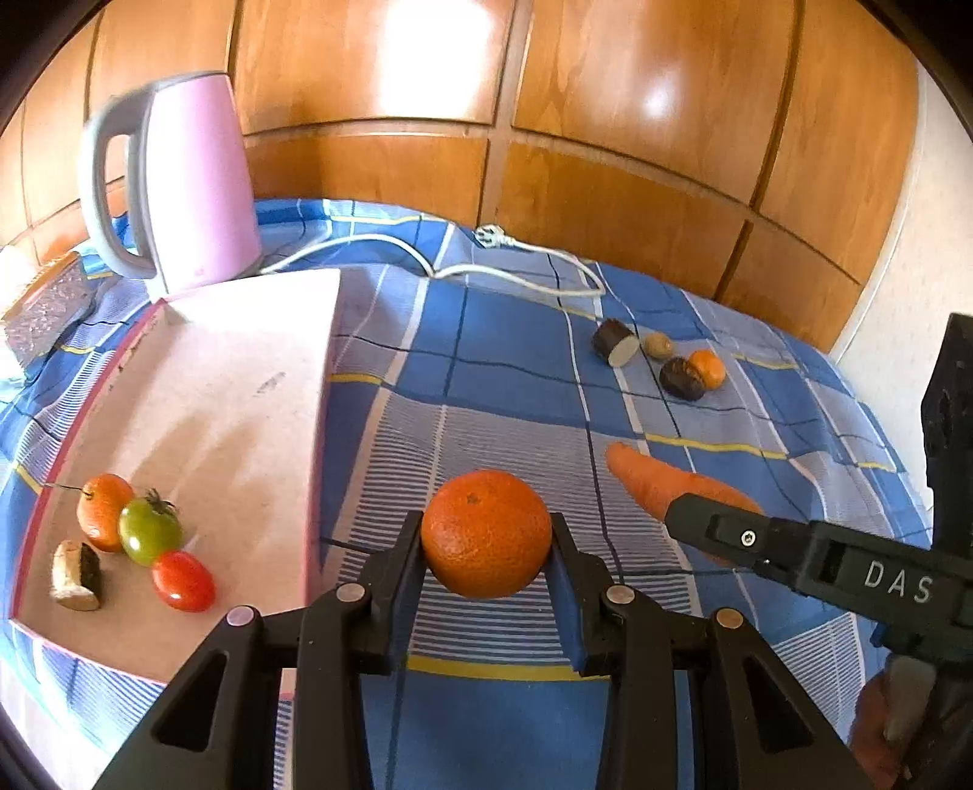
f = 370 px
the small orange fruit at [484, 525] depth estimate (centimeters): 9.3
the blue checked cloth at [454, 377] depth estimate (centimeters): 24.8
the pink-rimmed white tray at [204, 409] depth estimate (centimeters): 18.8
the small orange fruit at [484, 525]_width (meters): 0.036
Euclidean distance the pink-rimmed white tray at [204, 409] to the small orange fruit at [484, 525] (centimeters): 20.3
